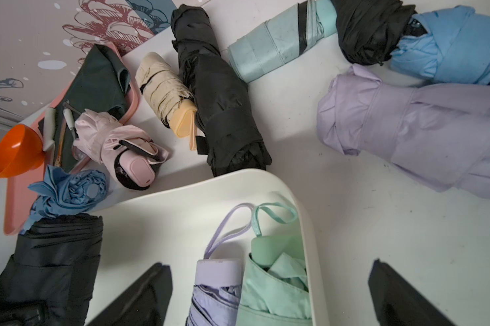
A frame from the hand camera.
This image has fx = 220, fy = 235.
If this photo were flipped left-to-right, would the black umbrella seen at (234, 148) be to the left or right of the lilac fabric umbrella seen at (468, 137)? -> Right.
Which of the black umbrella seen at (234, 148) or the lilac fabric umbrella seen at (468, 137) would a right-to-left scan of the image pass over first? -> The lilac fabric umbrella.
